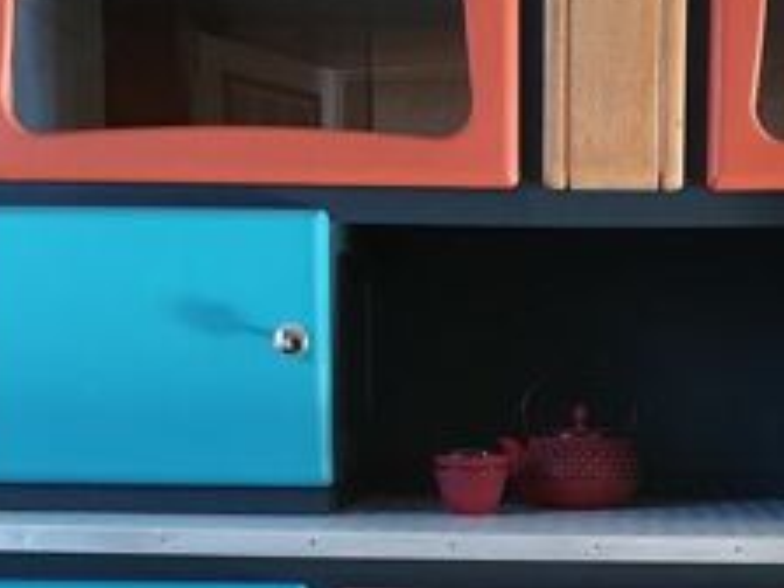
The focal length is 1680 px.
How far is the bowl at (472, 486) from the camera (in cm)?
151.5
